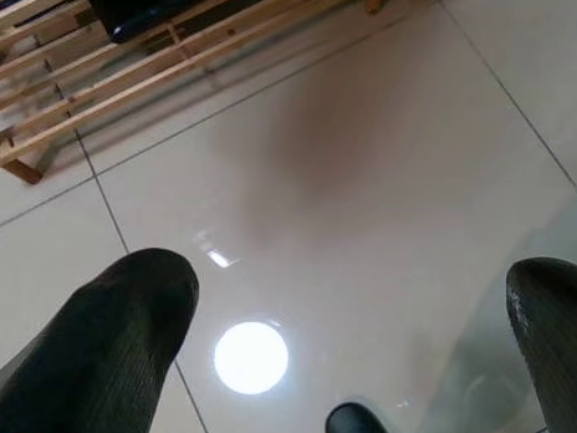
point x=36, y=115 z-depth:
724 millimeters.
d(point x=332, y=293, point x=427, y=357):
150 millimeters.
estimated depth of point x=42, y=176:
783 millimeters.
